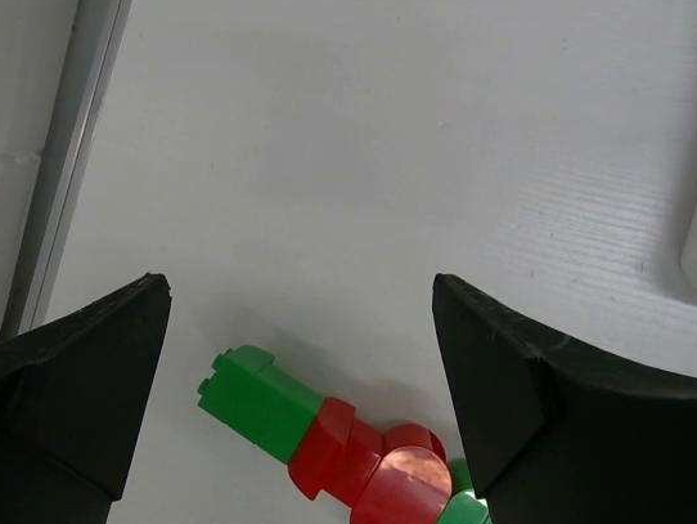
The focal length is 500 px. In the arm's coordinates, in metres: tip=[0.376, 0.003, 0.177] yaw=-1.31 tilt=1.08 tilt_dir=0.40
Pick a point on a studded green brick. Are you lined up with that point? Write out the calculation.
Studded green brick: at (251, 395)
Spot straight below the gripper: (375, 300)
Offset right in the image: about -0.060 m
Offset up in the image: about -0.050 m
Image right, in the arm's axes = (cos(yaw), sin(yaw)) = (cos(-1.31), sin(-1.31)) = (0.258, -0.966)
Image up, in the arm's axes = (-sin(yaw), cos(yaw)) = (0.966, 0.258)
Move = offset right * image right + offset up * image up = -0.060 * (0.258, -0.966) + (-0.050) * (0.966, 0.258) = (-0.064, 0.045) m
Goal = tip + move = (0.376, 0.003) + (-0.064, 0.045) = (0.312, 0.048) m
Distance to move = sqrt((-0.064)^2 + 0.045^2) = 0.078 m
Lined up (within 0.02 m)? 0.078 >= 0.02, so no
